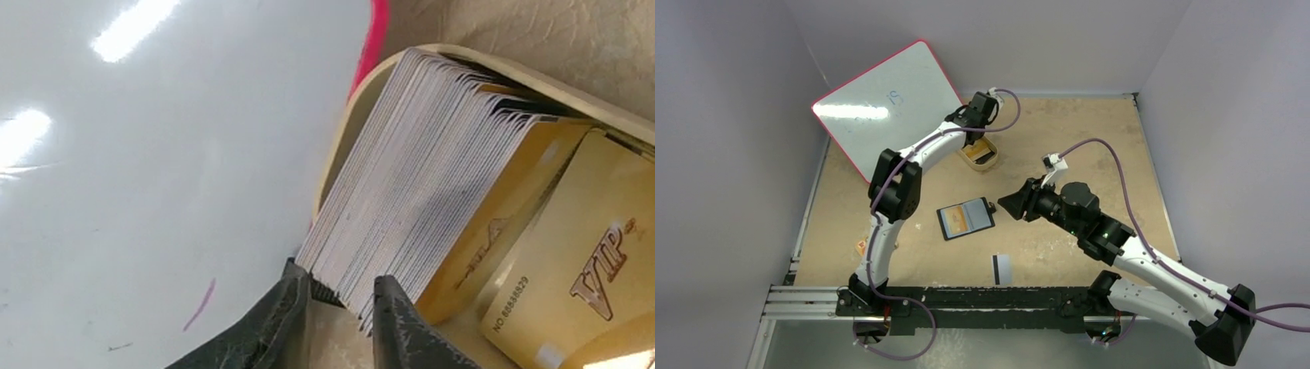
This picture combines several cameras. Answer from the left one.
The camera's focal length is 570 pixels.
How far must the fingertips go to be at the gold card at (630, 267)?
~3.7in
